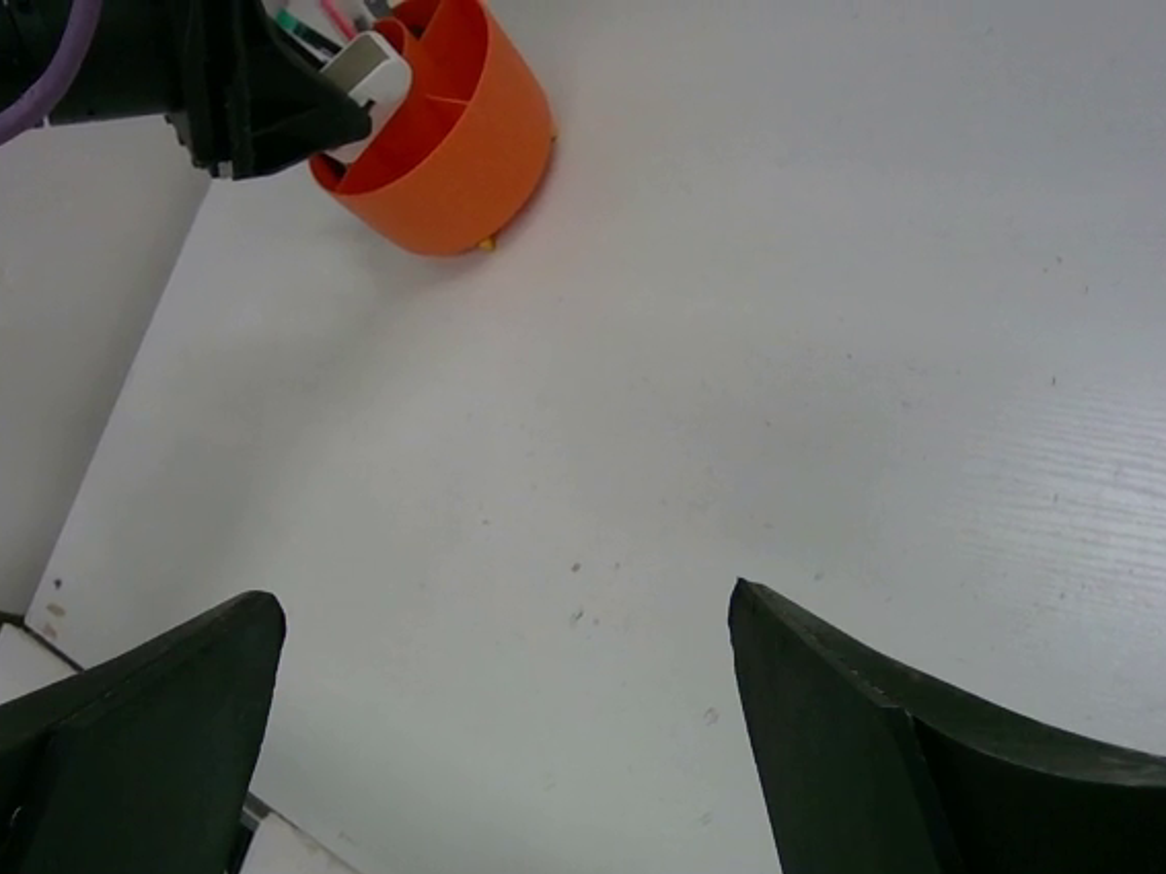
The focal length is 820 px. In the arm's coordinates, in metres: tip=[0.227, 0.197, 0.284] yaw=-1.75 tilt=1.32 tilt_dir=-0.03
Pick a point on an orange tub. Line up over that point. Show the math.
Orange tub: at (453, 165)
Where the gripper would land: (833, 740)
Gap right in the picture ~ -0.142 m
Gap up in the picture ~ 0.324 m
Picture right, in the arm's axes = (cos(yaw), sin(yaw)) = (cos(-1.75), sin(-1.75)) = (-0.178, -0.984)
Picture up, in the arm's axes = (-sin(yaw), cos(yaw)) = (0.984, -0.178)
Move = gap right * picture right + gap up * picture up = -0.142 * (-0.178, -0.984) + 0.324 * (0.984, -0.178) = (0.344, 0.082) m
Target = tip + move = (0.227, 0.197) + (0.344, 0.082) = (0.571, 0.279) m
Distance to move = sqrt(0.344**2 + 0.082**2) = 0.354 m
Already lined up (within 0.02 m)? 0.354 >= 0.02, so no
